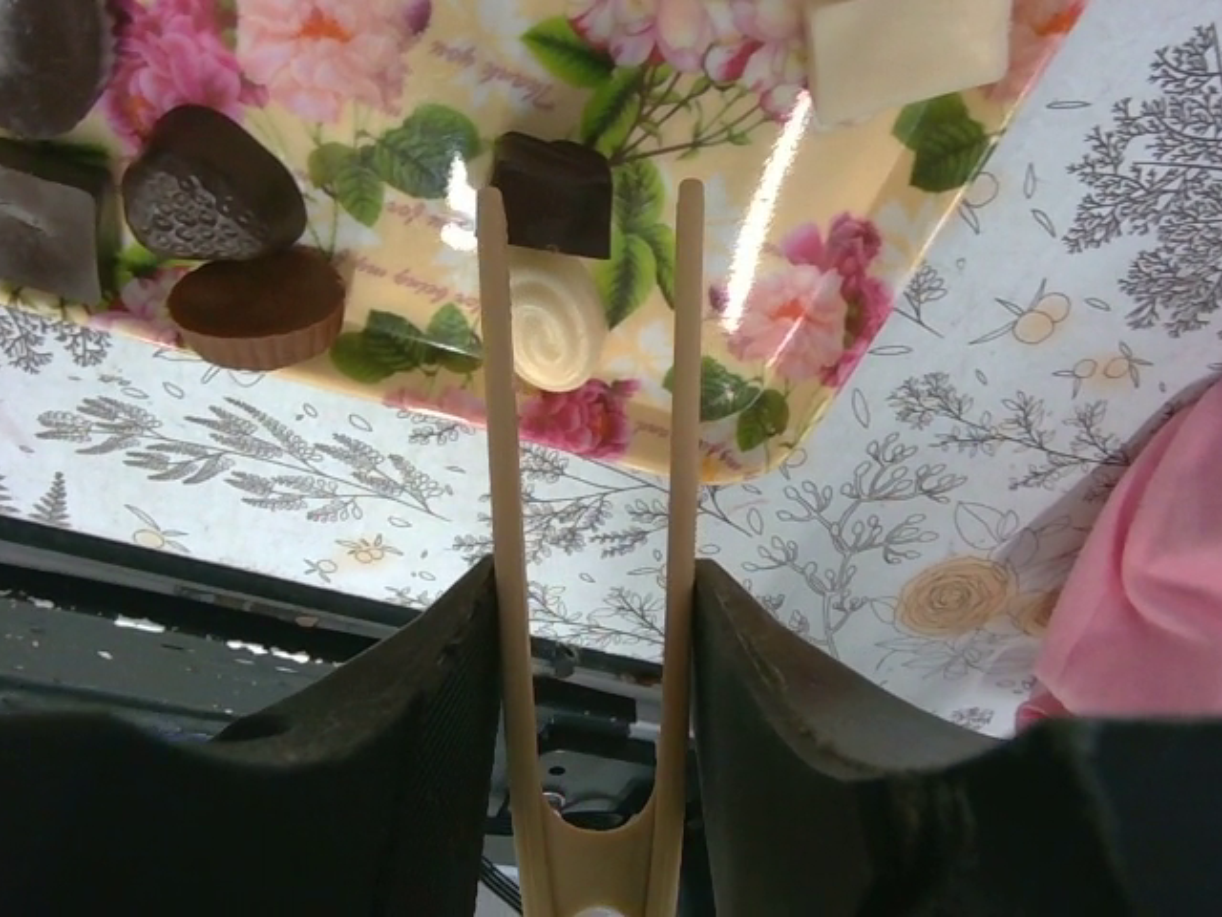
Query: For the floral tray at x=379, y=86 to reach the location of the dark squarish chocolate at x=552, y=172, what distances along the camera's left/right, up/down and forward/back are needed? (Unit: m)
Result: right: 0.035, down: 0.018, back: 0.001
Query: For a robot that picked up the round dark chocolate at x=31, y=46, which way would it carry it to reach the floral tray at x=379, y=86, left or right in the frame?
Result: right
Query: Does the dark squarish chocolate at x=552, y=172 measure over 0.06 metres across?
Result: no
